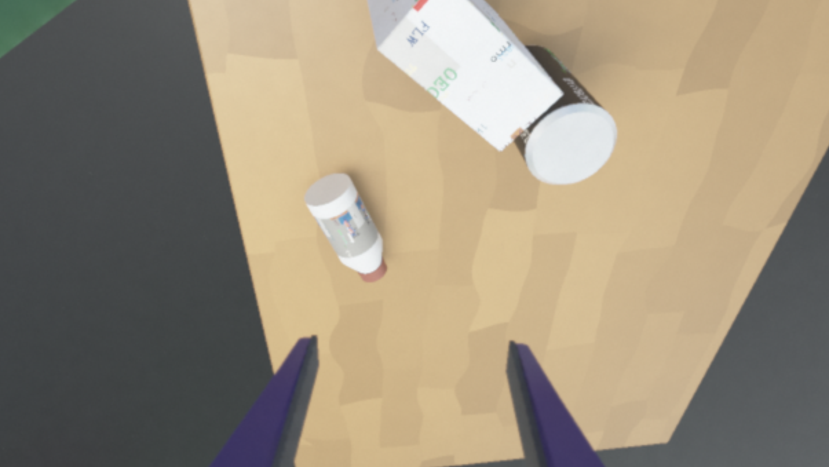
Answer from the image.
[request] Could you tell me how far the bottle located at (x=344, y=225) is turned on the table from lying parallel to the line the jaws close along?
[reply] About 70 degrees.
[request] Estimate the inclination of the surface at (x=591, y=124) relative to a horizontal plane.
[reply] About 0 degrees.
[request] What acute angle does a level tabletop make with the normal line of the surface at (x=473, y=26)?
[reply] About 90 degrees.
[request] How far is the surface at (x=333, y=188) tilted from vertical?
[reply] About 0 degrees.
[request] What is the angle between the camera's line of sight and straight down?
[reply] About 40 degrees.
